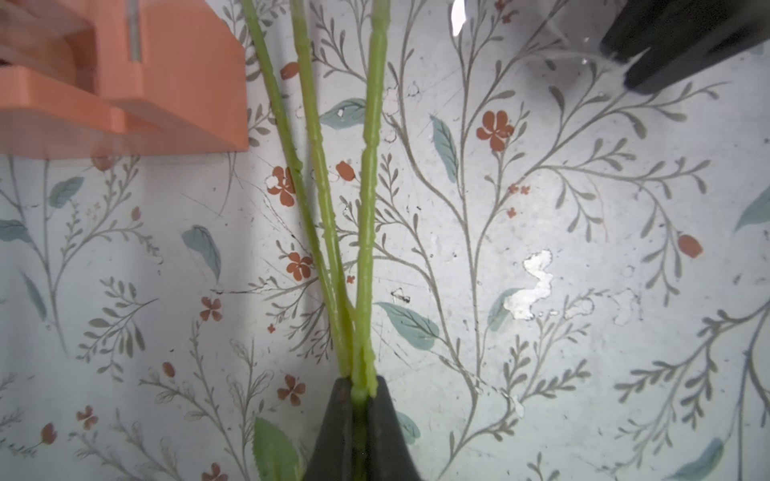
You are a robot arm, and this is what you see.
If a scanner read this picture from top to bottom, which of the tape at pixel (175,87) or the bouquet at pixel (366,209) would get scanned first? The tape
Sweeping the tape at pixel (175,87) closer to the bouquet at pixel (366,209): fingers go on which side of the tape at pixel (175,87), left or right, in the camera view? Left
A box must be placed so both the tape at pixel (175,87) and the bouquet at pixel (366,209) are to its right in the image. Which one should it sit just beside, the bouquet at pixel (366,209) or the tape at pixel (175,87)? The tape
